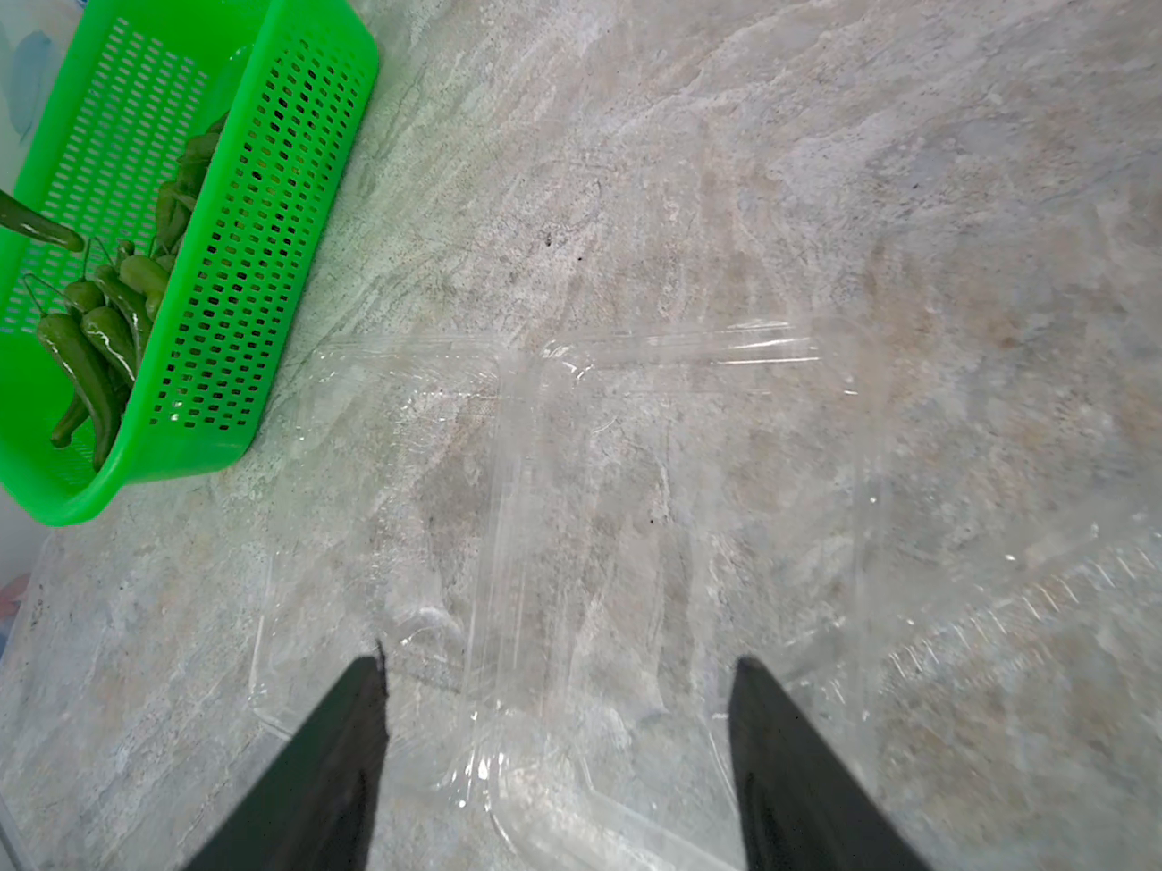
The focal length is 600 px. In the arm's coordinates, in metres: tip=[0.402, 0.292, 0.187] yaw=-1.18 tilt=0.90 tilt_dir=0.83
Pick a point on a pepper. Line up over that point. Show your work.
Pepper: pixel (59, 330)
Spot straight below the gripper: (770, 614)
Offset right in the image: about -0.391 m
Offset up in the image: about 0.143 m
Image right, in the arm's axes = (cos(yaw), sin(yaw)) = (cos(-1.18), sin(-1.18)) = (0.381, -0.925)
Image up, in the arm's axes = (-sin(yaw), cos(yaw)) = (0.925, 0.381)
Move = offset right * image right + offset up * image up = -0.391 * (0.381, -0.925) + 0.143 * (0.925, 0.381) = (-0.017, 0.416) m
Goal = tip + move = (0.402, 0.292) + (-0.017, 0.416) = (0.385, 0.708) m
Length of the move = sqrt((-0.017)^2 + 0.416^2) = 0.416 m
Lined up already (within 0.02 m)? 0.416 >= 0.02, so no
